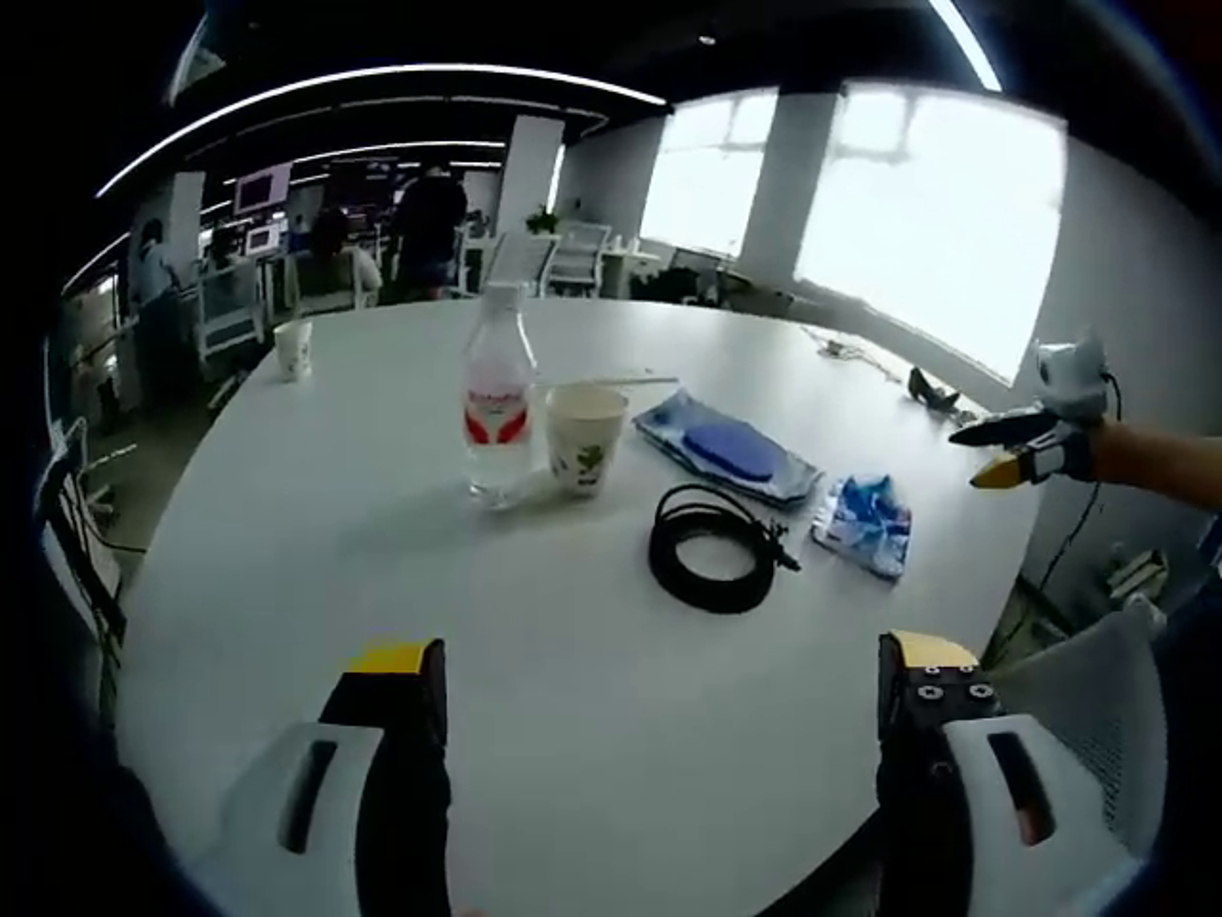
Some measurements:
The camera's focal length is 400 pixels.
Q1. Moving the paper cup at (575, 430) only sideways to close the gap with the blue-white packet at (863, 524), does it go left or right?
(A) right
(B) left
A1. (A) right

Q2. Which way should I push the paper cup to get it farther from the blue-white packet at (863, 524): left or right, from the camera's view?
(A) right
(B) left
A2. (B) left

